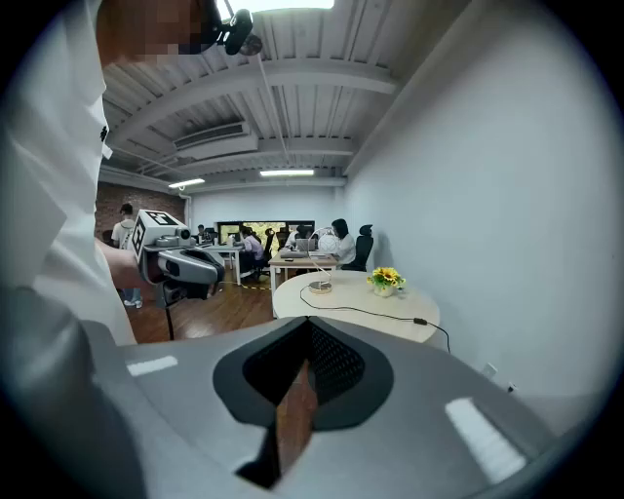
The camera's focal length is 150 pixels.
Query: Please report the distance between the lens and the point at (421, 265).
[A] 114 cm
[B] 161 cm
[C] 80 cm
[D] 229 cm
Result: A
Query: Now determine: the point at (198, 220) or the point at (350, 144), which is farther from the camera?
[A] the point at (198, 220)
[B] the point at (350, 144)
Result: A
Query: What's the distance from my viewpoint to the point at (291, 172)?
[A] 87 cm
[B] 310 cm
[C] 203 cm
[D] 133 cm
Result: B
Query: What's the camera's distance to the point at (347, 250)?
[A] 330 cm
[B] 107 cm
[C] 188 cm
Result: C
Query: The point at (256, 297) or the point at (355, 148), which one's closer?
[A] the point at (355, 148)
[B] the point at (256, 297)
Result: B
